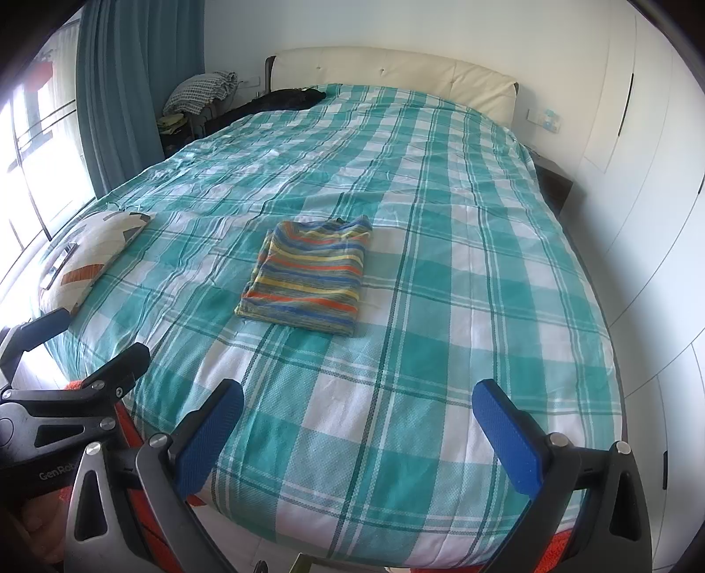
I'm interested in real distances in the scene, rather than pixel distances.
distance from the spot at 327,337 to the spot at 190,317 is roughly 24.5 centimetres
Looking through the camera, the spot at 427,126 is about 111.9 centimetres away.
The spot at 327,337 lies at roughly 40.6 centimetres from the camera.
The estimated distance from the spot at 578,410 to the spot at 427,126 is 132.9 centimetres.
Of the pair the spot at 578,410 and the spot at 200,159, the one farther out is the spot at 200,159.
